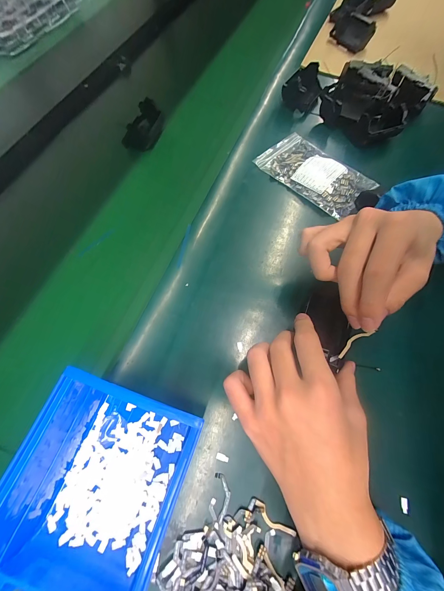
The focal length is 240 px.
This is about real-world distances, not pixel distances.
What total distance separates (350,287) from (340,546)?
17.4cm

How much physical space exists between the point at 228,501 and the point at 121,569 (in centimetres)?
8.9

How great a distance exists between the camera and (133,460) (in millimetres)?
206

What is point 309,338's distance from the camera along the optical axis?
7.47 inches

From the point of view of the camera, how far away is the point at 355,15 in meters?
0.478

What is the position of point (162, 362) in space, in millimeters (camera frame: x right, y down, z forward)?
(-61, 69, 244)

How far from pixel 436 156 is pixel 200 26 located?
85.8cm

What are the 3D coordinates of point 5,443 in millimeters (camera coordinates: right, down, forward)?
(-208, 142, 228)

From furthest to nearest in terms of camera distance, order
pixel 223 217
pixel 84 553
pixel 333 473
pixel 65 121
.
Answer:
pixel 65 121 > pixel 223 217 > pixel 84 553 > pixel 333 473

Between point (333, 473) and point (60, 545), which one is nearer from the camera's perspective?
point (333, 473)

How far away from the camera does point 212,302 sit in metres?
0.273

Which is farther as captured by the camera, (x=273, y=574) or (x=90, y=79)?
(x=90, y=79)

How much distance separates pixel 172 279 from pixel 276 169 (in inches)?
8.78

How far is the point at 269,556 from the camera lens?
0.189 metres

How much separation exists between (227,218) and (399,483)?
1.068ft

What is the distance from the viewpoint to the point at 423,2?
0.657m

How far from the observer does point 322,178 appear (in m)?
0.323

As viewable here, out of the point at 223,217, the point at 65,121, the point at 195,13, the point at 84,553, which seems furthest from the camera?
the point at 195,13

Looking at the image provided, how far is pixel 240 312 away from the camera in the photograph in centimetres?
27.0

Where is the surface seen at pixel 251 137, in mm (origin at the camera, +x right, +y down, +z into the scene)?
(45, -246, 370)

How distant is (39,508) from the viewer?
193mm

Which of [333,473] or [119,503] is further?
[119,503]

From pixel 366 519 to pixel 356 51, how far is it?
0.724 metres
